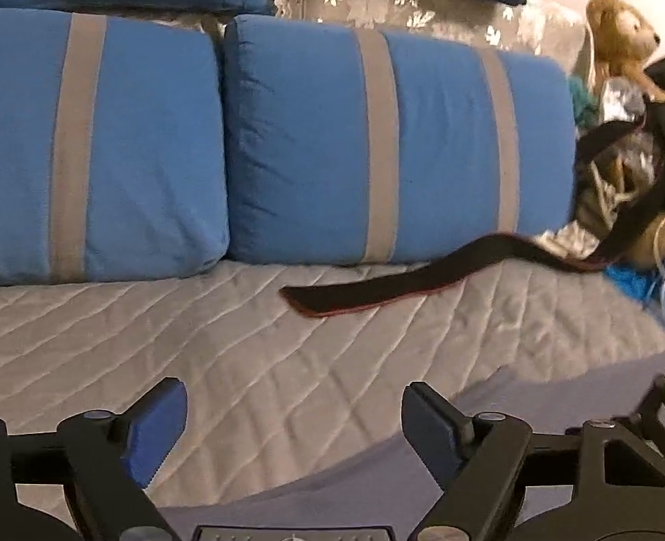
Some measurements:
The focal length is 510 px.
Operator: I'd like to know the distance between the surface at (39,165) and the surface at (310,3). Round it.
Robot: The distance is about 45 centimeters.
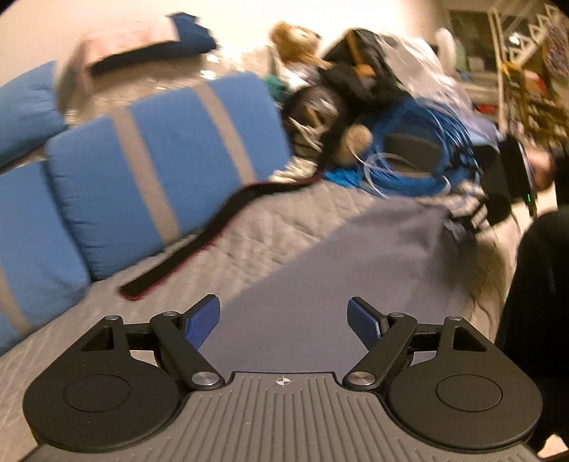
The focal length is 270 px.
Operator: I'd like to know the distance between the surface at (393,126) and the surface at (311,197). Round it.
Robot: The distance is about 30 centimeters.
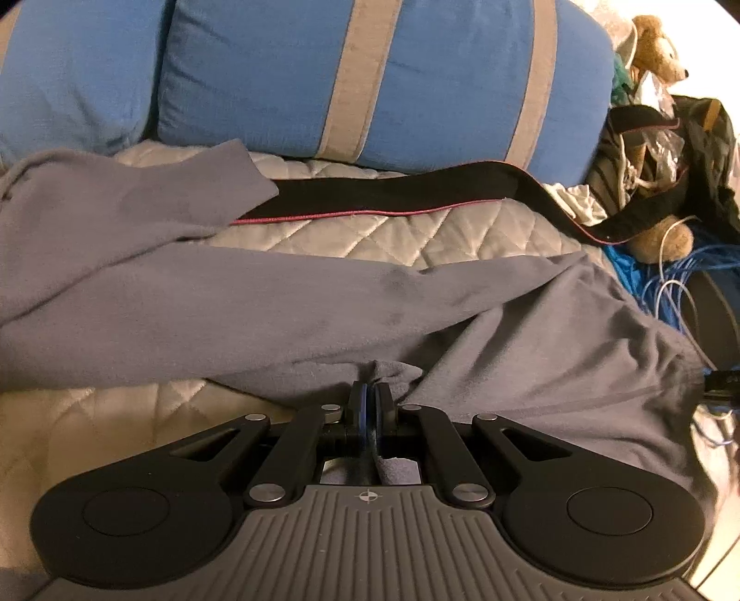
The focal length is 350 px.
Operator: I'd like to know the distance between the surface at (151,384) and the surface at (641,154). Round it.
Robot: The distance is about 66 centimeters.
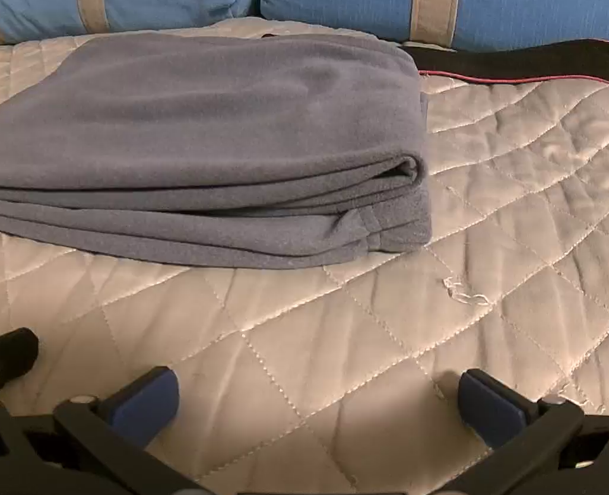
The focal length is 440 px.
Operator: I'd like to know the distance between the surface at (101,20) and the surface at (272,304). Round it.
Robot: The distance is about 47 centimeters.
